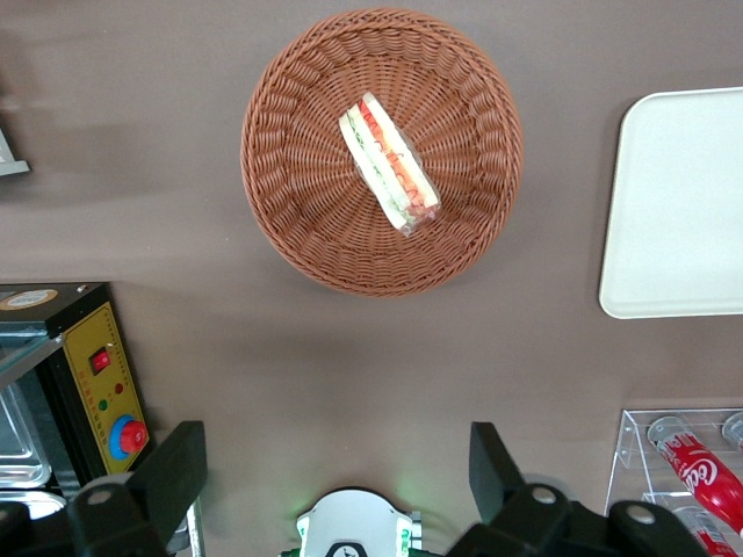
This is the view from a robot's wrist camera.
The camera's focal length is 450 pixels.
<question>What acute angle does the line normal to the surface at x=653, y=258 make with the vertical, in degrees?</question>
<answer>~0°</answer>
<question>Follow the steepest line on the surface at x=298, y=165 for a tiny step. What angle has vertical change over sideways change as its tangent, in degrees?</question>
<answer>~6°</answer>
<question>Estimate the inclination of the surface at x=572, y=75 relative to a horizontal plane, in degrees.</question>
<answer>~0°</answer>
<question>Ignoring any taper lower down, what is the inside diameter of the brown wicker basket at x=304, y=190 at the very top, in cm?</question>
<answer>~27.5 cm</answer>
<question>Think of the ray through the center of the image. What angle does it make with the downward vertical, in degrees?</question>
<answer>~22°</answer>
